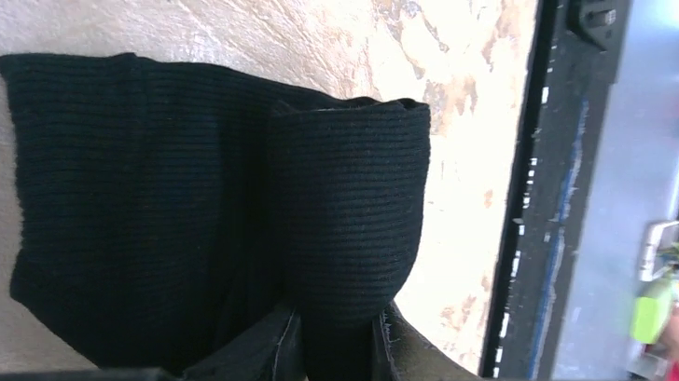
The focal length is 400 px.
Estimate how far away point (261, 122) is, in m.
0.12
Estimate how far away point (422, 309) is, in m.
0.21
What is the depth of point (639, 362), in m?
0.70
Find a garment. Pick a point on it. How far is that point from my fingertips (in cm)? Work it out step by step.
Where the fingertips would meet: at (342, 292), depth ≈ 14.8 cm
Garment: at (221, 185), depth ≈ 11.4 cm
Forward = object depth − fingertip depth = 11.4 − 14.8 = -3.4 cm
Right of the fingertips ≈ -3.3 cm
Down from the fingertips ≈ -3.6 cm
Straight-line distance = √(forward² + right² + down²) = √((-3.4)² + (-3.3)² + (-3.6)²) = 6.0 cm
